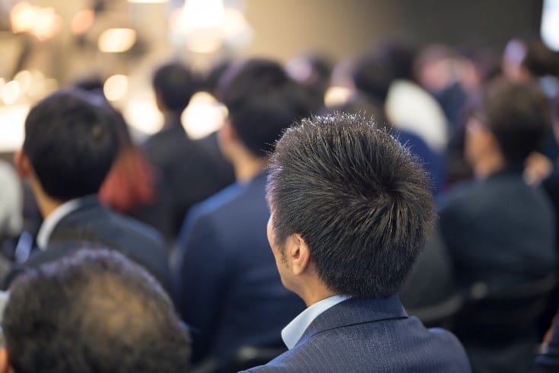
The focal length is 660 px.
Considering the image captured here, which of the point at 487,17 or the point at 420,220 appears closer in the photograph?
the point at 420,220

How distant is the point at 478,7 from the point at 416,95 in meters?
4.39

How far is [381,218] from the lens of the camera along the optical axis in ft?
2.85

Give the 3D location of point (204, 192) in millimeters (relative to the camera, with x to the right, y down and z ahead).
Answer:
(-342, 30, 3041)

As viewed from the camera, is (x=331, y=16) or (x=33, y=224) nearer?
(x=33, y=224)

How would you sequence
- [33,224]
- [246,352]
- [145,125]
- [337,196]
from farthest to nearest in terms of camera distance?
[145,125], [33,224], [246,352], [337,196]

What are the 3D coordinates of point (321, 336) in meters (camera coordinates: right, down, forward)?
(0.06, 0.20, 0.88)

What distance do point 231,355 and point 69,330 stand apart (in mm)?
974

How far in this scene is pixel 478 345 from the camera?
6.42ft

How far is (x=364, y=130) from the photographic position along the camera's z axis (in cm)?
93

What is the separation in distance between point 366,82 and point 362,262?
2.47 meters

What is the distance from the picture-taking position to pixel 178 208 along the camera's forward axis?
308cm

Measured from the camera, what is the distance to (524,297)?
184cm

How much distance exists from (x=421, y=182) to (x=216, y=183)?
219cm

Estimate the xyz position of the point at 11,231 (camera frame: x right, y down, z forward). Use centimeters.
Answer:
(-93, 15, 229)

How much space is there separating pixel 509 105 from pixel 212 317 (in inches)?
46.5

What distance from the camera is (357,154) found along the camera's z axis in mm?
892

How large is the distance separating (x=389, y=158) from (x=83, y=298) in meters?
0.44

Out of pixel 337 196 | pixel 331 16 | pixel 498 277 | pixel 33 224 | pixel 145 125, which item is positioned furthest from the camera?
pixel 331 16

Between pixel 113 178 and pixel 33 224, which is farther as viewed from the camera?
pixel 33 224

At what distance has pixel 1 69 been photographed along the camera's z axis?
173 inches

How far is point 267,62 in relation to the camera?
6.79 ft

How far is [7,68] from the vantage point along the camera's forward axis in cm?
444
